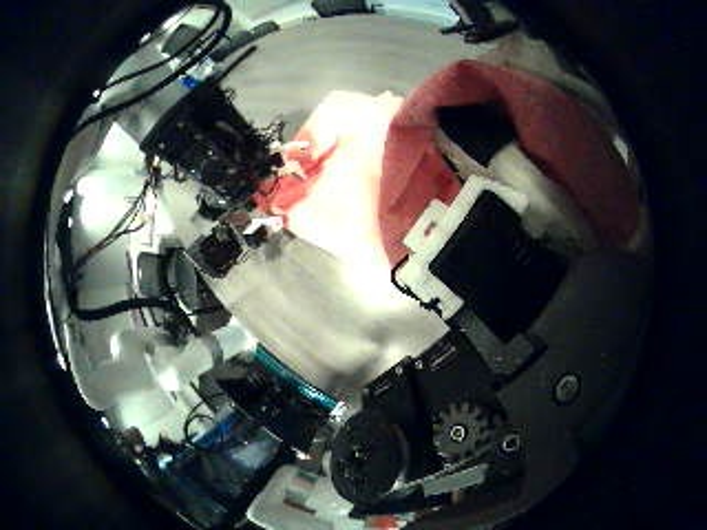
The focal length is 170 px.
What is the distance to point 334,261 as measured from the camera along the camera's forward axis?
289mm

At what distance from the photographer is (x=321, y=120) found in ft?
0.79

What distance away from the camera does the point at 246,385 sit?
464 millimetres

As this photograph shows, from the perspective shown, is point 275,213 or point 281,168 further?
point 275,213

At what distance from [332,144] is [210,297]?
2110 mm

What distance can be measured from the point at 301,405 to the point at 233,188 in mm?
629

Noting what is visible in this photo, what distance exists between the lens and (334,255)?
0.29 m

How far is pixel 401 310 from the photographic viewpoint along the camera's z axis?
0.26 m

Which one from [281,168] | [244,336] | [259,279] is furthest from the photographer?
[244,336]

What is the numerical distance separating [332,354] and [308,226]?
250 mm

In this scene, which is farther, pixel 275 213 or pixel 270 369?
pixel 270 369

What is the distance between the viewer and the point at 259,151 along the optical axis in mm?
153

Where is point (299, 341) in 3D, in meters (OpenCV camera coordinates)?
(-0.102, 0.170, 0.323)

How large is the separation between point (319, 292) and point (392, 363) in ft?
0.62

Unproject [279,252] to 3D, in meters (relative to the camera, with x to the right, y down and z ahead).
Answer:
(-0.137, -0.016, 0.321)

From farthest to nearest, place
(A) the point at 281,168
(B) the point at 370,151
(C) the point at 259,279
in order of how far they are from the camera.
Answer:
(C) the point at 259,279, (B) the point at 370,151, (A) the point at 281,168

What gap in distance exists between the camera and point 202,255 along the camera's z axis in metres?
0.17

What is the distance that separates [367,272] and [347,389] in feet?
0.85

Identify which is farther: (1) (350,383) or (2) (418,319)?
(1) (350,383)

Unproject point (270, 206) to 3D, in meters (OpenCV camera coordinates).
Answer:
(-0.145, -0.102, 0.288)

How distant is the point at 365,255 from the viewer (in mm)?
269

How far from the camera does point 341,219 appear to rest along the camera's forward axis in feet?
0.89
